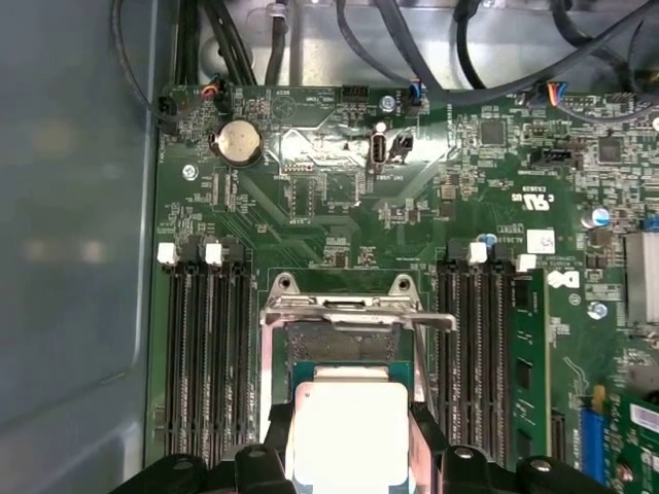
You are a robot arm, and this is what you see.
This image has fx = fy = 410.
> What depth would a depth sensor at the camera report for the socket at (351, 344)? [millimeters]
185 millimeters
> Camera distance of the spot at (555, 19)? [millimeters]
192 millimeters
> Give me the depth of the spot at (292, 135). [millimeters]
197 millimeters
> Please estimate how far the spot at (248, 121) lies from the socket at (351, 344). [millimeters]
114 millimeters
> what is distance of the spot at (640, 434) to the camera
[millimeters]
157 millimeters
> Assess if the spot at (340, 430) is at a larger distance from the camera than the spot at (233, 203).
no
